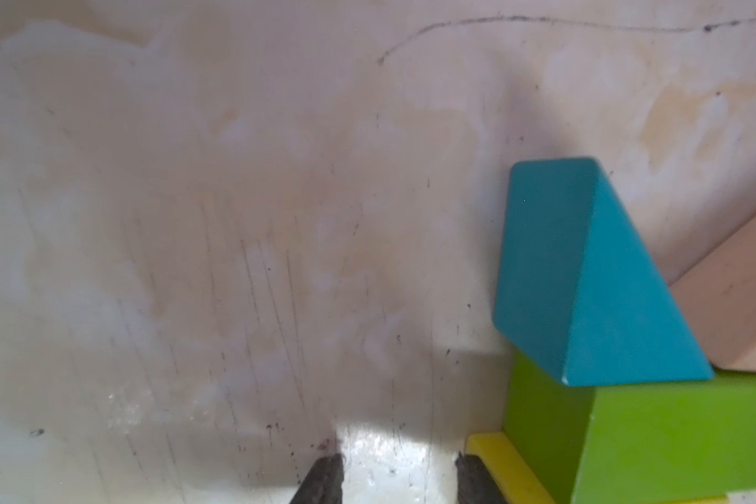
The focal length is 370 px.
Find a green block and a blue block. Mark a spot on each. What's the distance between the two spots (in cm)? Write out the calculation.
Green block: pixel (651, 443), depth ≈ 8.2 cm
Blue block: pixel (589, 314), depth ≈ 7.2 cm
Offset across the image ≈ 3.4 cm
Depth offset = 8.2 - 7.2 = 1.0 cm
Distance = sqrt(offset across the image^2 + depth offset^2) = sqrt(3.4^2 + 1.0^2) = 3.5 cm
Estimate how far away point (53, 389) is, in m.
0.080
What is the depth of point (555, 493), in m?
0.085
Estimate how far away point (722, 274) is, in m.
0.103
